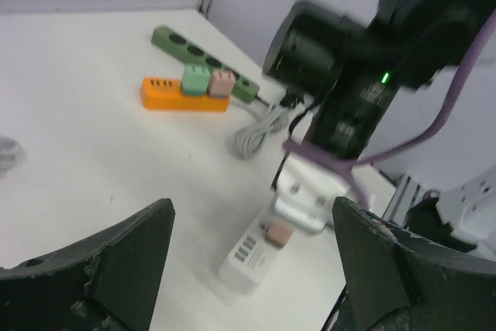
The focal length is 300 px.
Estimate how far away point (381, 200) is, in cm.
62.8
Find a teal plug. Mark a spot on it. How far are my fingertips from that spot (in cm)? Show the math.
Where the fingertips would meet: at (252, 203), depth ≈ 14.9 cm
Teal plug: at (196, 77), depth ≈ 49.3 cm
Forward = object depth − fingertip depth = 49.3 − 14.9 = 34.4 cm
Right of the fingertips ≈ -9.8 cm
Down from the fingertips ≈ -16.6 cm
Distance = √(forward² + right² + down²) = √(34.4² + (-9.8)² + (-16.6)²) = 39.4 cm
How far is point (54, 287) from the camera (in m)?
0.060
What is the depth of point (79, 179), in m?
0.372
